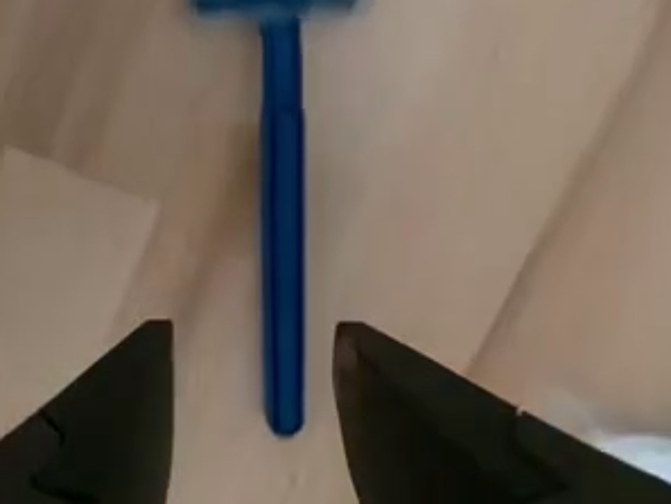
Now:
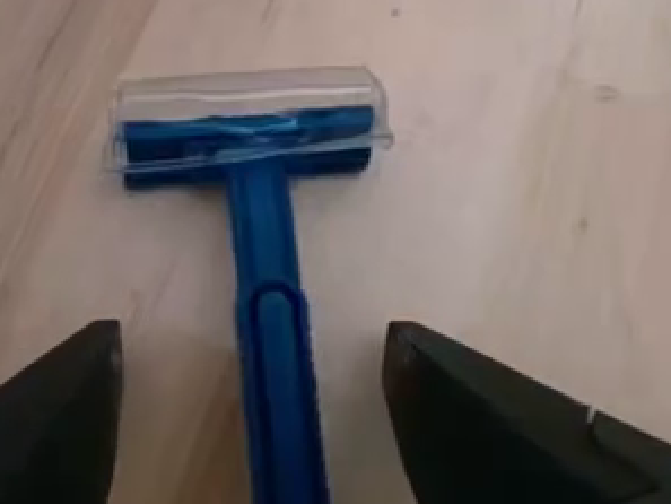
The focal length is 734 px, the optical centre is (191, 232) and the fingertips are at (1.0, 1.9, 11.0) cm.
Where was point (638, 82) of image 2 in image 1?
out of view
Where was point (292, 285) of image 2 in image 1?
[297, 107]
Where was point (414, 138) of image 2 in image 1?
out of view
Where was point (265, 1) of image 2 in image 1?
out of view
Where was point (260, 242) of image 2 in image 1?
[280, 76]
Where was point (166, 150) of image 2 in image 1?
[223, 3]
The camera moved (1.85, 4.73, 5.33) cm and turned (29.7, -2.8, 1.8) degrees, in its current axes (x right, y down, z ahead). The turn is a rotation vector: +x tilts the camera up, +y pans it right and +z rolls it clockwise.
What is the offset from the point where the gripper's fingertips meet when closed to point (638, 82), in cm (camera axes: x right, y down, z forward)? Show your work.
Same point in image 1: out of view, so can't triangulate
Estimated depth ~ 12.5 cm
Right of the camera = (x - centre x) * depth / focal length = (638 - 191) * 12.5 / 734 = 7.6 cm
Down from the camera = (y - centre y) * depth / focal length = (82 - 232) * 12.5 / 734 = -2.6 cm
Offset = (right, down, depth) - fingertips = (7.6, -2.6, 12.5) - (1.0, 1.9, 11.0) = (6.6, -4.5, 1.5) cm
Between the fingers? no
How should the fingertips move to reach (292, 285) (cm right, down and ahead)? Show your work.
Same point in image 1: (297, 107)
Lens distortion: small
Without the rotation = (297, 107) rotated by (-29.7, 2.8, -1.8) degrees = (343, 496)
Parallax in y = 496 - 285 = 211 px
Pixels from centre = 496 - 232 = 264 px
Depth = (focal length * move down - pixels from centre * move ahead) / parallax = (734 * 4.73 - 264 * 5.33) / 211 = (3471.82 - 1407.12) / 211 = 2064.7 / 211 = 9.8 cm
Right of the camera = (x - centre x) * depth / focal length = (292 - 191) * 9.8 / 734 = 1.3 cm
Down from the camera = (y - centre y) * depth / focal length = (285 - 232) * 9.8 / 734 = 0.7 cm
Offset = (right, down, depth) - fingertips = (1.3, 0.7, 9.8) - (1.0, 1.9, 11.0) = (0.3, -1.2, -1.2) cm
Between the fingers? maybe
